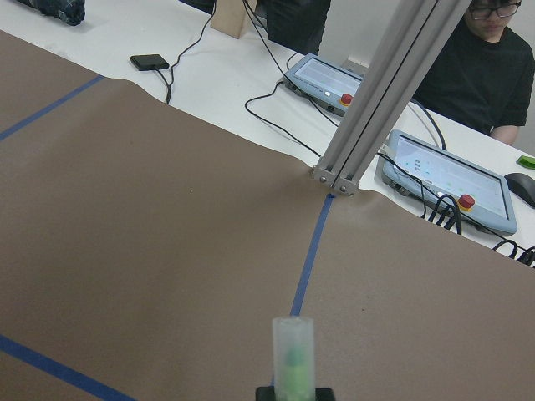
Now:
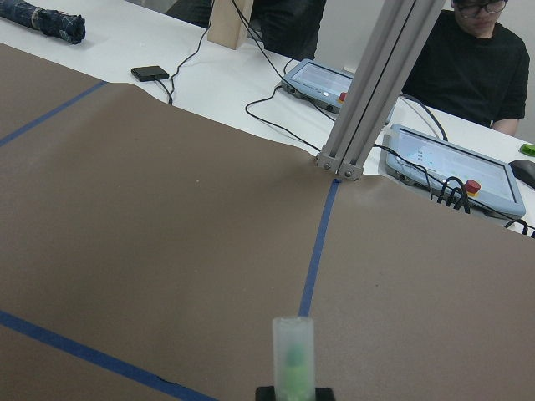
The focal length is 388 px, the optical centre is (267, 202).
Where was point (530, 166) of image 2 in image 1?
[525, 180]
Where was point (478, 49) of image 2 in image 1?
[485, 53]
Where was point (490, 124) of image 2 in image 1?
[490, 131]
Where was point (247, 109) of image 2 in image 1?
[247, 105]
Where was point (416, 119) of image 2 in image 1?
[417, 123]
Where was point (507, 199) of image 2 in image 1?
[500, 215]
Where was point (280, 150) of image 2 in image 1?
[277, 159]
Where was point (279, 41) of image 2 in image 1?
[284, 32]
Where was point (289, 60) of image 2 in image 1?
[293, 53]
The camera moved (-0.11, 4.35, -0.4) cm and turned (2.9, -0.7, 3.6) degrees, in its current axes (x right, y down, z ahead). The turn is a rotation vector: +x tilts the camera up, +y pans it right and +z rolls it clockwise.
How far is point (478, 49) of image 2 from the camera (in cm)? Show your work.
In image 1: (485, 53)
Lens distortion: small
With the camera's turn undone = (485, 53) rotated by (-2.9, 0.7, -3.6) degrees = (478, 61)
Parallax in y = 61 - 49 = 12 px
Pixels from centre = 61 - 202 = -141 px
Depth = (focal length * move down - pixels from centre * move ahead) / parallax = (388 * 4.35 - (-141) * (-0.4)) / 12 = (1687.8 - 56.4) / 12 = 1631.4 / 12 = 136.0 cm
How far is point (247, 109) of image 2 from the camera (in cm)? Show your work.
In image 1: (247, 105)
Lens distortion: small
With the camera's turn undone = (247, 105) rotated by (-2.9, 0.7, -3.6) degrees = (247, 127)
Parallax in y = 127 - 109 = 18 px
Pixels from centre = 127 - 202 = -75 px
Depth = (focal length * move down - pixels from centre * move ahead) / parallax = (388 * 4.35 - (-75) * (-0.4)) / 18 = (1687.8 - 30) / 18 = 1657.8 / 18 = 92.1 cm
